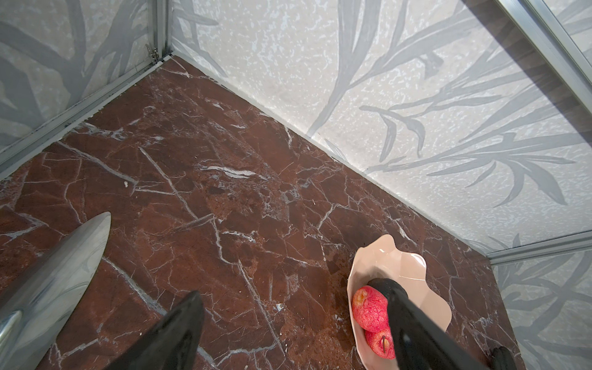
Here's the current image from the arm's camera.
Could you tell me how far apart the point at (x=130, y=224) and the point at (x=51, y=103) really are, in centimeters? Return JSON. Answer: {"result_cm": 23.2}
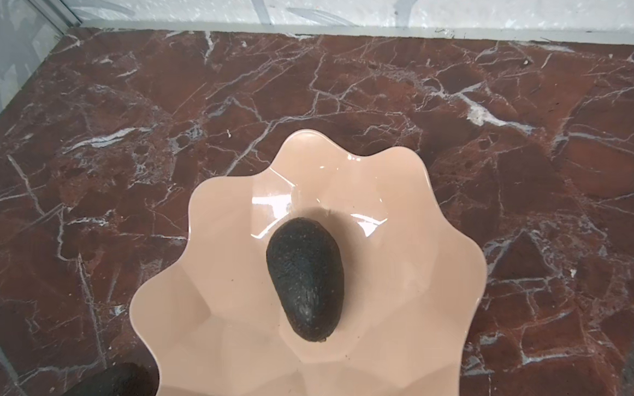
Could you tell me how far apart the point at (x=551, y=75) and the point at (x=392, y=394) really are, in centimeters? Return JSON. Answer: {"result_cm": 32.3}
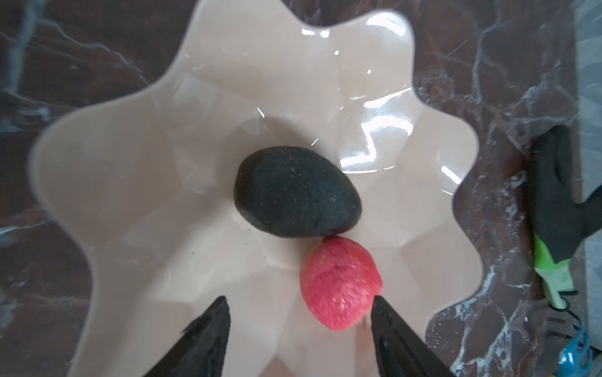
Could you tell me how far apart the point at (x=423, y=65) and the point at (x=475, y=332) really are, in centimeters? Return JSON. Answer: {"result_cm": 31.4}
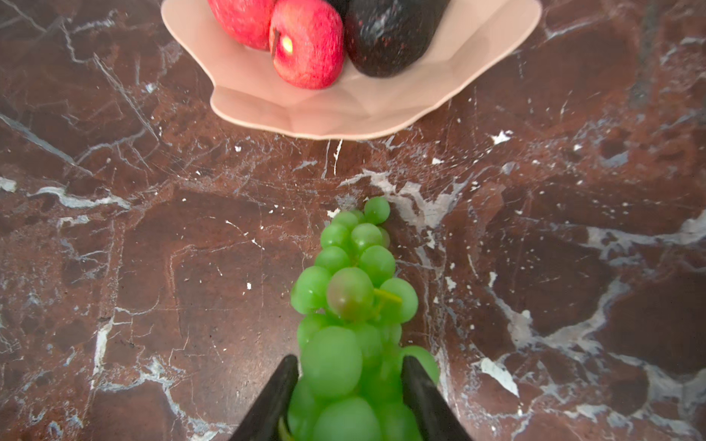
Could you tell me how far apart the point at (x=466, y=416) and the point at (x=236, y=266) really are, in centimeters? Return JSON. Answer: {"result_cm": 19.6}
